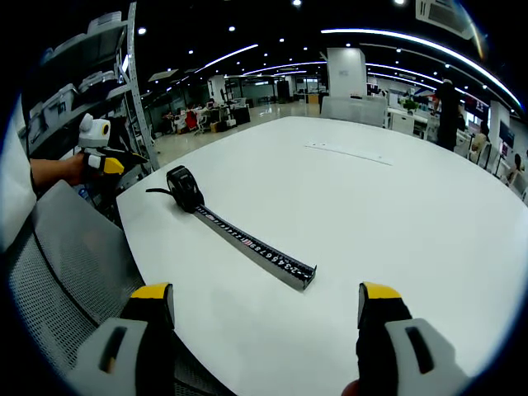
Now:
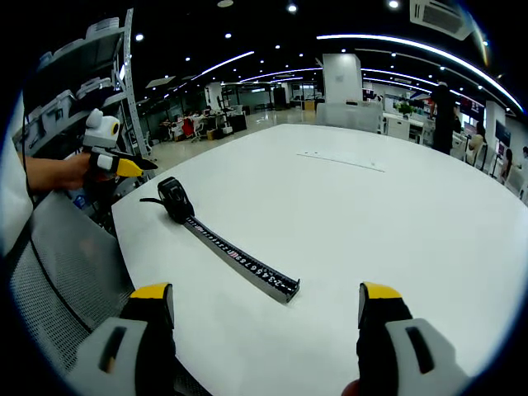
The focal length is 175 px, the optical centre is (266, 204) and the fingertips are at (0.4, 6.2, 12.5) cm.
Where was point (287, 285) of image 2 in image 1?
[303, 271]
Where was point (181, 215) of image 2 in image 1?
[190, 204]
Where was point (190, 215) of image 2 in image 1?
[200, 204]
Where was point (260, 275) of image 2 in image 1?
[276, 262]
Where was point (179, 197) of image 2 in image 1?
[189, 186]
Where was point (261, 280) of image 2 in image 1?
[277, 268]
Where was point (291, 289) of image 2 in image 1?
[308, 276]
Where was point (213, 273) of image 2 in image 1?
[226, 261]
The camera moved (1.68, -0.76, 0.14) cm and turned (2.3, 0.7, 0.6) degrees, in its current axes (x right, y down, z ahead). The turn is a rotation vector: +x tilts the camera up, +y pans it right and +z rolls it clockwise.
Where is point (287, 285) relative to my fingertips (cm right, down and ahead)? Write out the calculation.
Match in image 1: (303, 271)
Lens distortion: too large to triangulate
Depth ≈ 18.5 cm
Right of the camera ≈ 2.4 cm
Down from the camera ≈ 9.3 cm
From the fingertips = (right, down, depth) - fingertips = (2.4, 9.3, 18.5) - (0.4, 6.2, 12.5) = (2.0, 3.1, 6.0) cm
Between the fingers? no
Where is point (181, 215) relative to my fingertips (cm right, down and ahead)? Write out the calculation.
Match in image 1: (190, 204)
Lens distortion: small
Corrected for the turn = (190, 204) rotated by (-2.3, -0.7, -0.6) degrees = (187, 212)
Parallax in x = 187 - 181 = 6 px, too small to triangulate
Depth ≈ 31.8 cm
Right of the camera ≈ -17.1 cm
Down from the camera ≈ 2.3 cm
From the fingertips = (right, down, depth) - fingertips = (-17.1, 2.3, 31.8) - (0.4, 6.2, 12.5) = (-17.5, -3.9, 19.3) cm
Between the fingers? no
